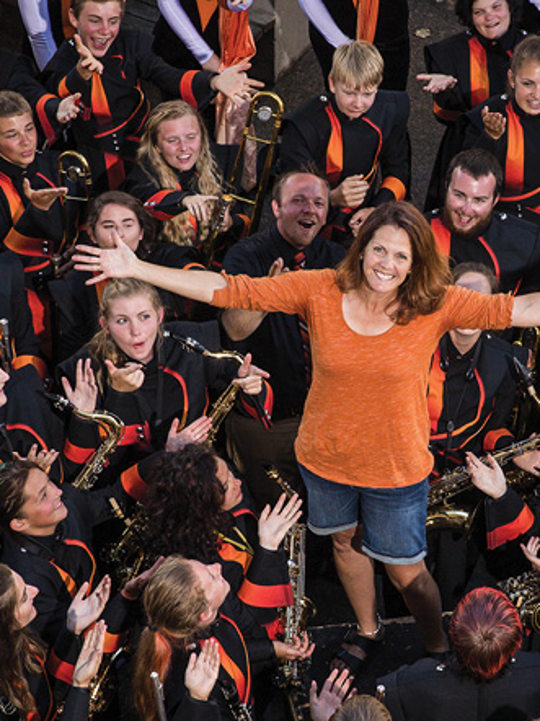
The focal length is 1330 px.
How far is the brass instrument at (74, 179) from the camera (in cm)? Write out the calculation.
Endpoints: (70, 150), (79, 201)
True size ≈ 29.0 cm
Size in pixels = √((79 − 70)² + (201 − 150)²) = 52 px
Depth = focal length × true size / size in pixels = 1330 × 29.0 / 52 = 741.7 cm
